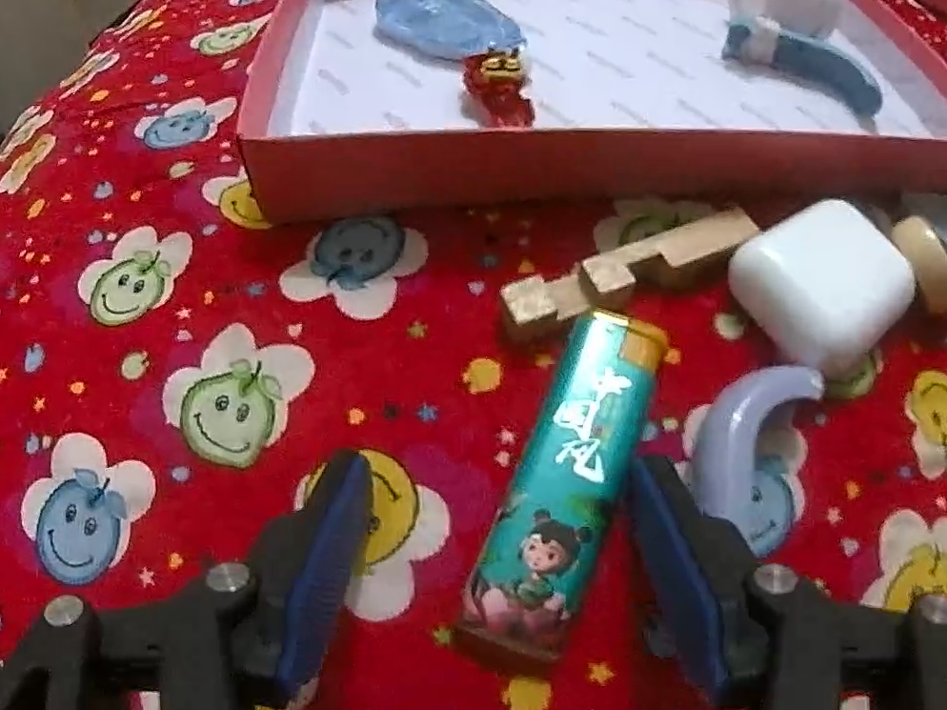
> If this photo were cut into a left photo and a right photo, which one, left or right, would the white case at (821, 297) mostly be missing from?
left
> A curtain is raised over the photo from its bottom edge. Which of the wooden block at (616, 273) or the green lighter at (569, 483) gets covered first?
the green lighter
> Is a right pan the correct fix for the white case at (821, 297) being off-centre?
yes
